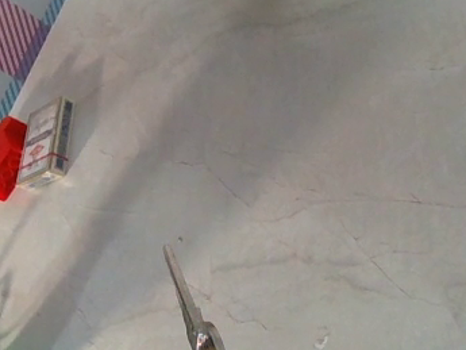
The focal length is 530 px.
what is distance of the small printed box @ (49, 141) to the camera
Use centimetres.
approximately 53.1 centimetres
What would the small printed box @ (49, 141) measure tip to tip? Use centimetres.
approximately 9.1 centimetres
